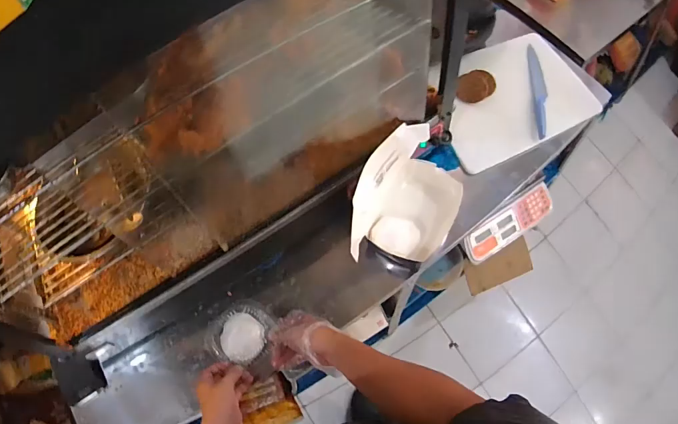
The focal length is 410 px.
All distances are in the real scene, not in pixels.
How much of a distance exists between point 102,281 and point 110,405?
0.282m

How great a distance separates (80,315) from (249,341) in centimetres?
31.8

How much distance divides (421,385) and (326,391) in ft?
3.552

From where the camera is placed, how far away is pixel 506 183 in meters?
0.839

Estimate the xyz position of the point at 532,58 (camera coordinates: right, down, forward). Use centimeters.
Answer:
(51.7, -38.5, 93.6)

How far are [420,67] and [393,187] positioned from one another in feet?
0.824

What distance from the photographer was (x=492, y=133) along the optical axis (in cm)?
84.6

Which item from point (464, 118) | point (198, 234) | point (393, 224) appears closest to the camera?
point (198, 234)

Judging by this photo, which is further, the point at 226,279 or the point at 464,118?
the point at 464,118

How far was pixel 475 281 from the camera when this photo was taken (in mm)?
1300

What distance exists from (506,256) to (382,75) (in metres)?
0.880

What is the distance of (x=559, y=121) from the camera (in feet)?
2.784

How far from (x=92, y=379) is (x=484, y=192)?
0.914 metres

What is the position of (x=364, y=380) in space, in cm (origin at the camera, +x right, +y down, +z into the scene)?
(4.1, 23.9, 54.9)

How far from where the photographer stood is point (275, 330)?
0.672m

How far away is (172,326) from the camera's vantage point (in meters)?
0.742

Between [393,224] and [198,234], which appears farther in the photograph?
[393,224]

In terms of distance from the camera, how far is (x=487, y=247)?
107.5 cm

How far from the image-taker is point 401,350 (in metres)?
1.477

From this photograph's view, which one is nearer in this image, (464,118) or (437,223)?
(437,223)

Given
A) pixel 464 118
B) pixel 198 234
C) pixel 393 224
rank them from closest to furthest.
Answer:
pixel 198 234
pixel 393 224
pixel 464 118

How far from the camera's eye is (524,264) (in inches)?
51.30

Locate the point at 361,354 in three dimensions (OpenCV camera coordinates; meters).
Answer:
(0.035, 0.202, 0.561)
